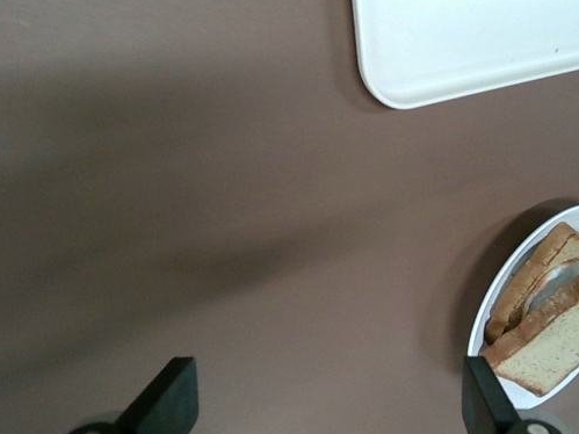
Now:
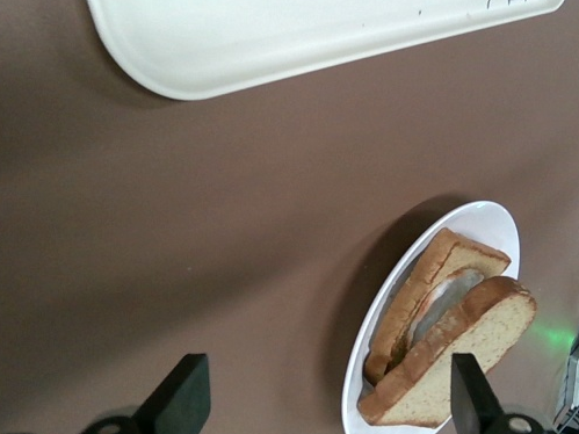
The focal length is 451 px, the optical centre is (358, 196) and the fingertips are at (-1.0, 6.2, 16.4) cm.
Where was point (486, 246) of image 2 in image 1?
out of view
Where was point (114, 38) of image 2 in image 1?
[367, 68]
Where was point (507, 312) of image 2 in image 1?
out of view
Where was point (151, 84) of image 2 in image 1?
[380, 96]
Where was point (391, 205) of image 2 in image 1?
[520, 199]
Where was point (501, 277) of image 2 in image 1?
out of view
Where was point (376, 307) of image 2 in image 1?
[499, 280]
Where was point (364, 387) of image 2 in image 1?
[484, 344]
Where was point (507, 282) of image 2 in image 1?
out of view
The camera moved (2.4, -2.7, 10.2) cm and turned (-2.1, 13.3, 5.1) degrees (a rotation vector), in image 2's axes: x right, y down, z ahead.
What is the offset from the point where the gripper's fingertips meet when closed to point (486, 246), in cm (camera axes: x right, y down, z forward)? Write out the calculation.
In image 1: out of view, so can't triangulate
Depth ≈ 37.0 cm
Right of the camera = (x − centre x) × depth / focal length = (486 − 358) × 37.0 / 451 = 10.5 cm
Down from the camera = (y − centre y) × depth / focal length = (246 − 196) × 37.0 / 451 = 4.1 cm
From the fingertips = (right, down, depth) − fingertips = (10.5, 4.1, 37.0) − (-1.0, 6.2, 16.4) = (11.5, -2.1, 20.6) cm
Would closing now pinch that exact spot? no
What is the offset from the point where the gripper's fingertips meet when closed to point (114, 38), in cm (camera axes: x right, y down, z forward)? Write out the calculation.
In image 1: (367, 68)
Lens distortion: small
Corrected for the turn = (367, 68) rotated by (2.1, -13.3, -5.1) degrees = (248, 51)
Shift in x = 248 − 114 = 134 px
Pixels from centre = 248 − 358 = -110 px
Depth = (focal length × move right − pixels from centre × move ahead) / shift = (451 × 2.4 − (-110) × 10.2) / 134 = (1082.4 − (-1122)) / 134 = 2204.4 / 134 = 16.5 cm
Right of the camera = (x − centre x) × depth / focal length = (114 − 358) × 16.5 / 451 = -8.9 cm
Down from the camera = (y − centre y) × depth / focal length = (38 − 196) × 16.5 / 451 = -5.8 cm
From the fingertips = (right, down, depth) − fingertips = (-8.9, -5.8, 16.5) − (-1.0, 6.2, 16.4) = (-7.9, -12.0, 0.1) cm
Would closing now pinch that exact spot? no
